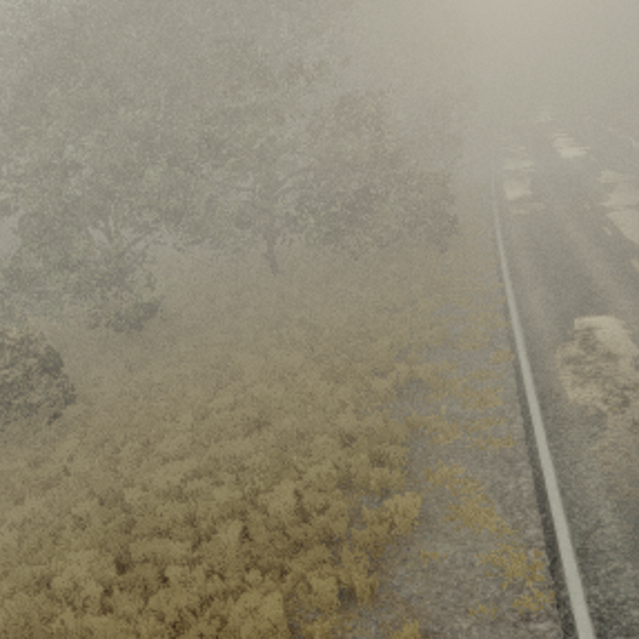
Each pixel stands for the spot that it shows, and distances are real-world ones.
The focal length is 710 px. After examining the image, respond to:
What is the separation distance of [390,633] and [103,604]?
15.9 ft

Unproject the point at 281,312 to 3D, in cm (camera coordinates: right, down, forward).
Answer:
(-139, -19, 2411)

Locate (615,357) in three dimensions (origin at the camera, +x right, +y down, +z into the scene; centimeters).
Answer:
(634, 86, 1627)

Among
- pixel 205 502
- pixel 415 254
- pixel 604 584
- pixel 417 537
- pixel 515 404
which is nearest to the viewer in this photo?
pixel 604 584

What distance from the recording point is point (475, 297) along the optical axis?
23.0m

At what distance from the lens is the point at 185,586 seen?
35.7 ft

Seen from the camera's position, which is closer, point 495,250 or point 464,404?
point 464,404

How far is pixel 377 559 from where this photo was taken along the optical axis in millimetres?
10963

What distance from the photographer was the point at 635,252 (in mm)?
23785

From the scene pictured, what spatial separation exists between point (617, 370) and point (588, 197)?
20.2 meters

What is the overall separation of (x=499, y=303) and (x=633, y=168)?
22105 mm

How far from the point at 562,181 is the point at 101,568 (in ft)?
111

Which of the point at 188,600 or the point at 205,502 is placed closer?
the point at 188,600

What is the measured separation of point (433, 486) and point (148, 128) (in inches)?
660

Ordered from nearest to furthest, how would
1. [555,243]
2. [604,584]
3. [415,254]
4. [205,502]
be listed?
1. [604,584]
2. [205,502]
3. [555,243]
4. [415,254]

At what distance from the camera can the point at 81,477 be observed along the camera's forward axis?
15135 mm

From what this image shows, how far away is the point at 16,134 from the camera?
72.5 ft

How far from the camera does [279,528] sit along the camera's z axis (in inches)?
480

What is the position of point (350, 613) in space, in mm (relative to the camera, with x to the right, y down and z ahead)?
(387, 4049, 9737)

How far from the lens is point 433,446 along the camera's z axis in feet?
46.5

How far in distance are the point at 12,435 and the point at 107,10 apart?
13.3 meters

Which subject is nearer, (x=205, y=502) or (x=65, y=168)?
(x=205, y=502)
